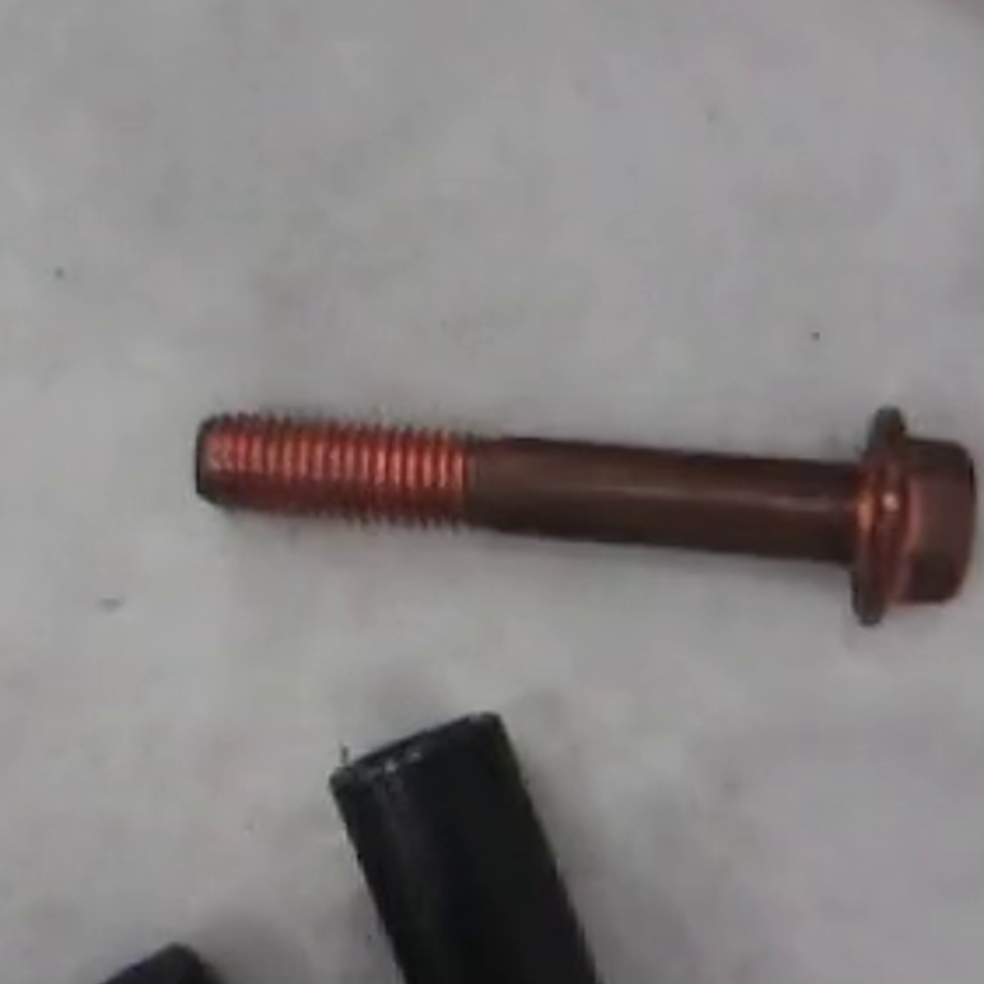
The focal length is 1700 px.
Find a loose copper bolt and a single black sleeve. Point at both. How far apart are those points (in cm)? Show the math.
Loose copper bolt: at (590, 492), depth: about 15.9 cm
Single black sleeve: at (474, 908), depth: about 15.7 cm
Difference across the image: about 4.0 cm
Depth difference = 15.9 - 15.7 = 0.2 cm
Straight-line distance = sqrt(difference across the image^2 + depth difference^2) = sqrt(4.0^2 + 0.2^2) = 4.0 cm
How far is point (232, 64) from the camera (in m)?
0.161
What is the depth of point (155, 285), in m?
0.163
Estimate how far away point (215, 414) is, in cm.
16.4
